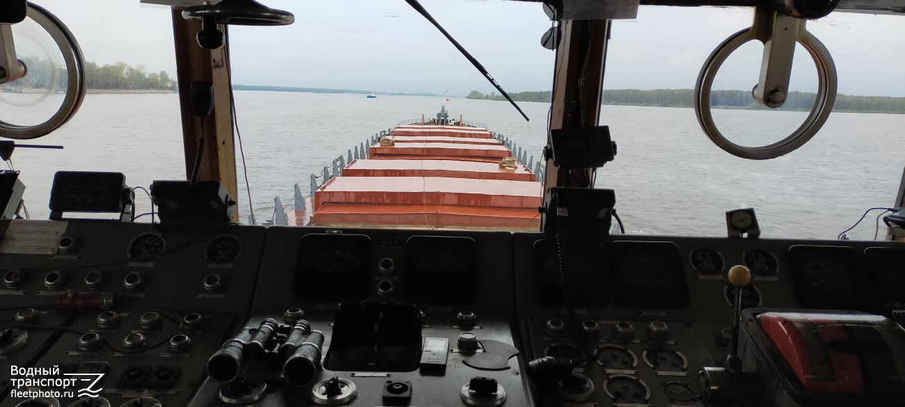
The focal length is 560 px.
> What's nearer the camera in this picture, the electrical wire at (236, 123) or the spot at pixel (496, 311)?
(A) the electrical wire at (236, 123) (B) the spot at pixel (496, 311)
B
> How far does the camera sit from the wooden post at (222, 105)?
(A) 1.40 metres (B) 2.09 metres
B
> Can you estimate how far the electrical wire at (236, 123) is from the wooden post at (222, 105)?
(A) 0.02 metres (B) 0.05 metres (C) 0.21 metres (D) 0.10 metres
D
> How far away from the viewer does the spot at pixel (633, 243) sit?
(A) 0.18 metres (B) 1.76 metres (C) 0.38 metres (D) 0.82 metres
B
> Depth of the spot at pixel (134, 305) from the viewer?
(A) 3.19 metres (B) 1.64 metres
B
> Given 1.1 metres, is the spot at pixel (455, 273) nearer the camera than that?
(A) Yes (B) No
B
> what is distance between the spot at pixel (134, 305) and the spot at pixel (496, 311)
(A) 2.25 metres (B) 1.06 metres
B
